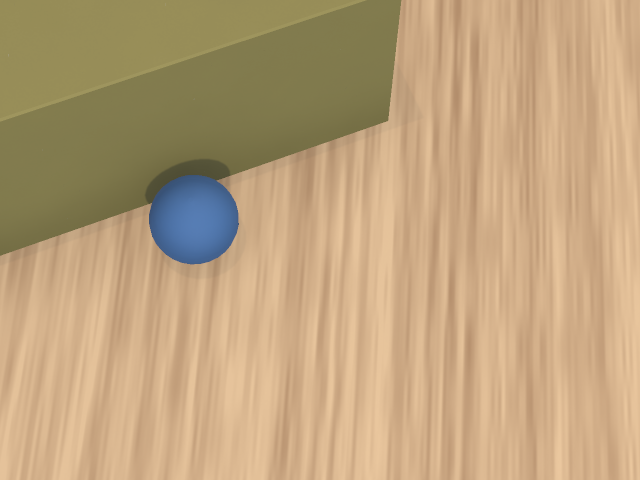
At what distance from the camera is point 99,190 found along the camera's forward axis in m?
0.547

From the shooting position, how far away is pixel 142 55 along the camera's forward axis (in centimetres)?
48.9

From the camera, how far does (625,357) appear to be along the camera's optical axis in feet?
1.800

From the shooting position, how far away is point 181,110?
1.701 feet

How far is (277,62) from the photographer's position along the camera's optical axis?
1.689 feet

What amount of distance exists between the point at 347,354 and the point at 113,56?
0.483ft

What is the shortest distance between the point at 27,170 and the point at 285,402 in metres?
0.130

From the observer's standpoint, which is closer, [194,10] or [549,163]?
[194,10]

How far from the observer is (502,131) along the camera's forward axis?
589mm

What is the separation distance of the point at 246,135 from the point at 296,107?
0.074 feet

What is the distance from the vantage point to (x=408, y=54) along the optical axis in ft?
1.983

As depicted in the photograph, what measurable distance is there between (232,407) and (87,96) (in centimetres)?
13.3

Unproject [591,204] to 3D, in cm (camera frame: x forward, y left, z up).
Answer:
(57.6, -11.0, 1.4)

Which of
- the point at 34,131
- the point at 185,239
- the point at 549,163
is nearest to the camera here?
the point at 34,131

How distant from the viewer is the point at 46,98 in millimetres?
482

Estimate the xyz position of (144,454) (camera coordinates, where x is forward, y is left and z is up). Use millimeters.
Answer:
(531, 66, -80)

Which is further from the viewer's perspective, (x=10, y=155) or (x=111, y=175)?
(x=111, y=175)
